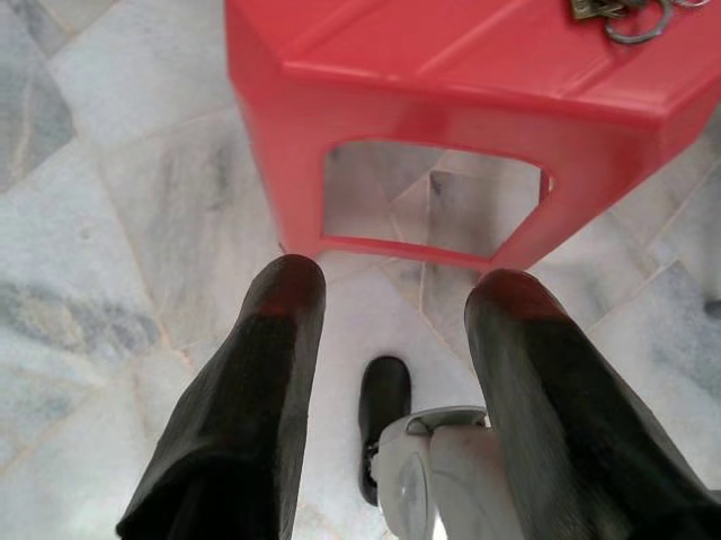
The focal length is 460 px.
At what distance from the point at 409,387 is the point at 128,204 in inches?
19.16

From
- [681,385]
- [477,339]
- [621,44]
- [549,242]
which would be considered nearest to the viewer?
[477,339]

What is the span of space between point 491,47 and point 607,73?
6.0 cm

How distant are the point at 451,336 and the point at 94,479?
1.746ft

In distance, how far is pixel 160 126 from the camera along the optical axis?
2.279ft

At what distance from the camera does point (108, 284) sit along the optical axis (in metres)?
0.67

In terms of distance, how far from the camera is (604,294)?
67.2cm

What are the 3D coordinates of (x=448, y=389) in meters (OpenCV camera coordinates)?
(0.125, 0.166, 0.646)

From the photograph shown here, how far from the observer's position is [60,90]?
2.317 feet

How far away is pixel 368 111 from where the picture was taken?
23.7 centimetres

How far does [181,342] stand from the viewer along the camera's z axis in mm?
653

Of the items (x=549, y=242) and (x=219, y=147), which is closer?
(x=549, y=242)

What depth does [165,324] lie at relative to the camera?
65.6cm

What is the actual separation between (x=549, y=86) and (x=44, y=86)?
776 millimetres

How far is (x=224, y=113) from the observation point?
69.5 centimetres

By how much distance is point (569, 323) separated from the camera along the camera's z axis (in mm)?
81

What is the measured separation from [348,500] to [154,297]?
393 millimetres

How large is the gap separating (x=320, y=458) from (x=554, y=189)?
495 mm

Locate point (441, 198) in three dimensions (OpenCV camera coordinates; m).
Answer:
(0.120, -0.108, 0.680)

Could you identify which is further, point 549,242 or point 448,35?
point 549,242

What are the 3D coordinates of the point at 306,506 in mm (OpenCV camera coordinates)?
(-72, 321, 627)

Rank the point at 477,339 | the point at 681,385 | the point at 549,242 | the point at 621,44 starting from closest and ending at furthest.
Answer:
the point at 477,339 < the point at 621,44 < the point at 549,242 < the point at 681,385

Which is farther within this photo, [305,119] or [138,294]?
[138,294]
